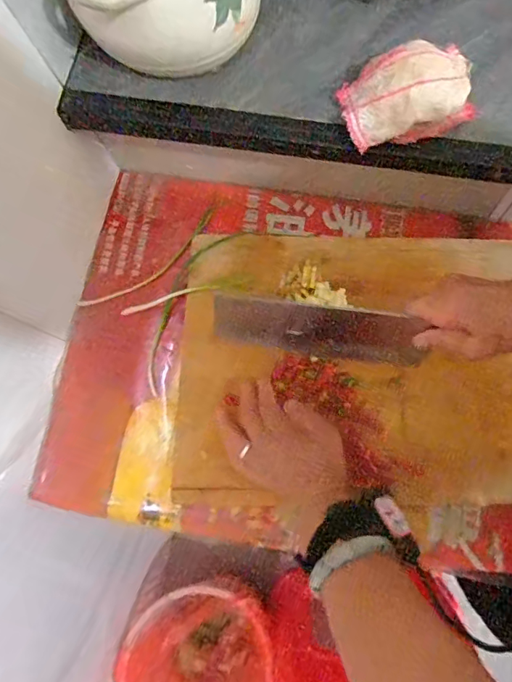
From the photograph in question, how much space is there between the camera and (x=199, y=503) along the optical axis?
48.7 cm

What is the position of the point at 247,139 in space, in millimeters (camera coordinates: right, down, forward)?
(-5, -203, 453)

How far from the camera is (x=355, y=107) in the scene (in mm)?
408

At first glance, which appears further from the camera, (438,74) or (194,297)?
(194,297)

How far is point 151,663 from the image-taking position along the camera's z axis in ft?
2.909

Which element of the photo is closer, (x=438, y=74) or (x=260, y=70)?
(x=438, y=74)

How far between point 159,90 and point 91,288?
23.4cm

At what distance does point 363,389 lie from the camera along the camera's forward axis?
48.6 centimetres

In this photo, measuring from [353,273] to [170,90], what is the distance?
26.7 centimetres

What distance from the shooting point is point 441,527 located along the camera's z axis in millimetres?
464

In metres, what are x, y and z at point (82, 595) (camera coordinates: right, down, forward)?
(-0.430, 0.649, 1.270)

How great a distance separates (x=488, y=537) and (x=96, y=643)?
3.707 feet

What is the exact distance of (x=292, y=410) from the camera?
44.1 cm

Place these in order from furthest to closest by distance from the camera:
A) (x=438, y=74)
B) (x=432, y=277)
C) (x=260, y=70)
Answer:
1. (x=432, y=277)
2. (x=260, y=70)
3. (x=438, y=74)

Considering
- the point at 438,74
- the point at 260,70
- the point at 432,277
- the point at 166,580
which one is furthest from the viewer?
the point at 166,580

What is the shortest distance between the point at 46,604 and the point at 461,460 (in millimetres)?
1158

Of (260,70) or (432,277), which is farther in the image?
(432,277)

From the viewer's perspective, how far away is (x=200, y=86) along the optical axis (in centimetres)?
44.8

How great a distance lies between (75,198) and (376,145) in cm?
35.3

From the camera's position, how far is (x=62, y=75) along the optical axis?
471mm

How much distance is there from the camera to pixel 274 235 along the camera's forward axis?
1.799ft

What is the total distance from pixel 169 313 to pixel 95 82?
24.4 cm

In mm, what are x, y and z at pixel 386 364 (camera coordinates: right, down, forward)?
(147, 26, 490)
